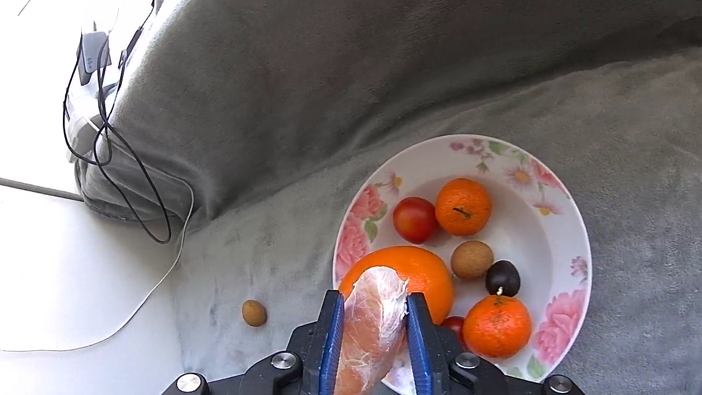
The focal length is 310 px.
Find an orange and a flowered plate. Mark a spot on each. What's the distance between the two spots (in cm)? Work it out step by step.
Orange: pixel (463, 200), depth ≈ 18.1 cm
Flowered plate: pixel (536, 228), depth ≈ 17.3 cm
Gap across the image ≈ 4.9 cm
Depth gap = 18.1 − 17.3 = 0.8 cm
Distance = √(gap across the image² + depth gap²) = √(4.9² + 0.8²) = 5.0 cm
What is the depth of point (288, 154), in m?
0.328
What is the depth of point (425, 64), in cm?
20.2
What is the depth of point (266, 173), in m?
0.359
